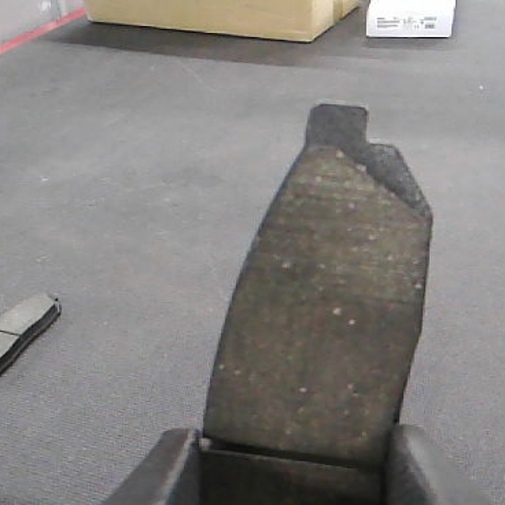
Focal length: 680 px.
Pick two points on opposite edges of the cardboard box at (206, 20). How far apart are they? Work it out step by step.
True span ≈ 46.7 cm
Edge pixels: (91, 20), (339, 20)
Apparent span = 339 - 91 = 248 px
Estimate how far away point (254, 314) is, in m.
0.122
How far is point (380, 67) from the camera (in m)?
1.027
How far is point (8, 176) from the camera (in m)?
0.788
